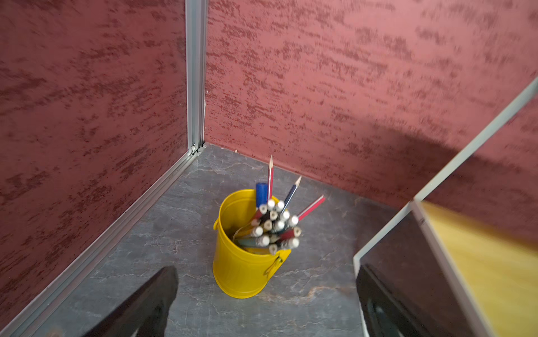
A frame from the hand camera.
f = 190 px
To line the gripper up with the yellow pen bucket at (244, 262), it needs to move 1.0 inches to the left.
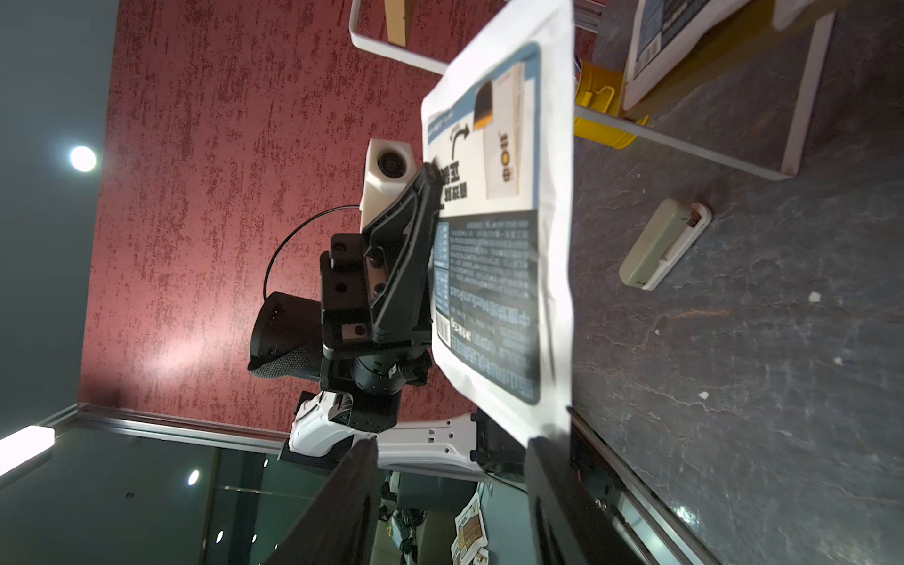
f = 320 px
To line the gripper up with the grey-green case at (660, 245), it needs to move 9.0 inches to the right.
